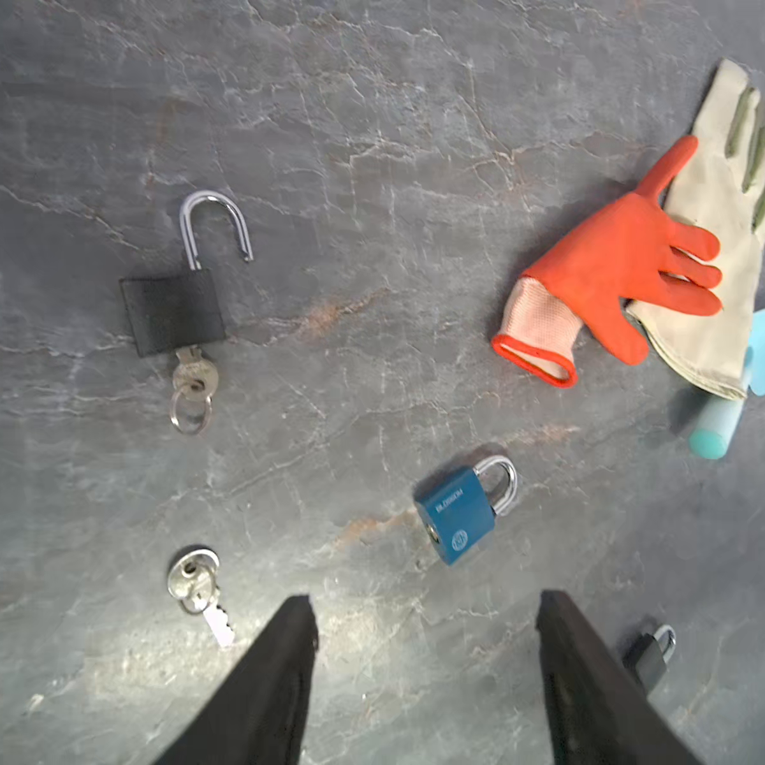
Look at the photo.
Q: If the key at [195, 378] swapped spots with whatever lies at the centre of the frame, would the centre item head right or left?
A: Left.
Q: If a pan meant to centre the key at [195, 378] went the wrong way, which edge of the view would the key at [195, 378] drift toward, right or left?
A: Left.
